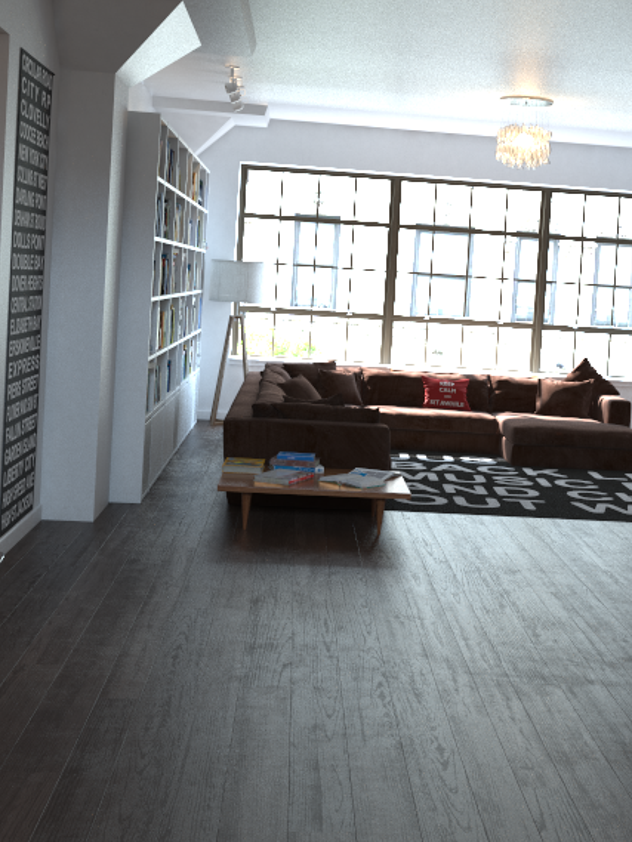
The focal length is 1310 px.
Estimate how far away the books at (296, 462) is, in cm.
816.7
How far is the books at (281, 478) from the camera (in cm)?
775.9
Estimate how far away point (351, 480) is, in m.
7.78
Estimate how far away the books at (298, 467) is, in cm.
816.6
